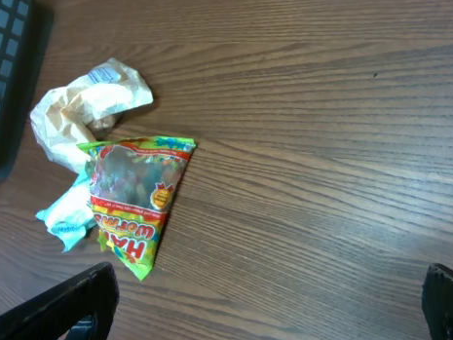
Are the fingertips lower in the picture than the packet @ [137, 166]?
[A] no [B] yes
B
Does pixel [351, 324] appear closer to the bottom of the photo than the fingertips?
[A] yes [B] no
A
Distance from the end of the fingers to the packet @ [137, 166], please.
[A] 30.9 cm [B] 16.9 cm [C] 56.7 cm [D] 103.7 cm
A
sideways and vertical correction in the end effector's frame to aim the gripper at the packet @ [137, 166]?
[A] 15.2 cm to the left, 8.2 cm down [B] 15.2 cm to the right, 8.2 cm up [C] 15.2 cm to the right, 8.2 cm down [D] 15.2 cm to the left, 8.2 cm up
A
